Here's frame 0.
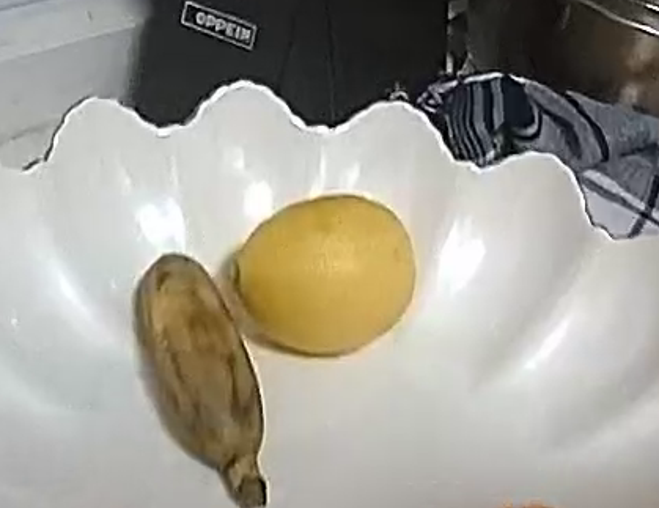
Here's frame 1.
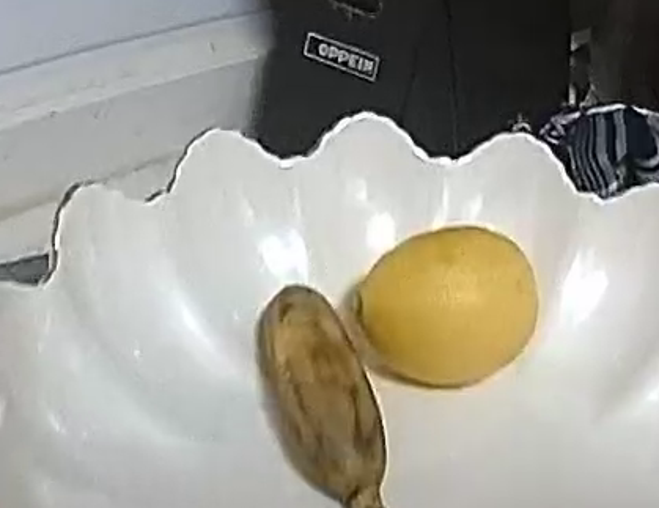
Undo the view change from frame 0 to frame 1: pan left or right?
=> right
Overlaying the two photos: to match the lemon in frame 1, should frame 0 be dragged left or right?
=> right
